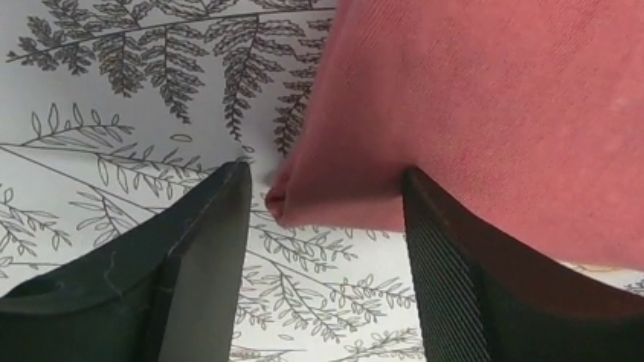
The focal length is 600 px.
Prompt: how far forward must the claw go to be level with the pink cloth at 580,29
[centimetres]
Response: 0.8 centimetres

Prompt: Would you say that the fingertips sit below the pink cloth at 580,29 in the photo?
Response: yes

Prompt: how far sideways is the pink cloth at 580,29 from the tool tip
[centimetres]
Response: right: 5.3 centimetres

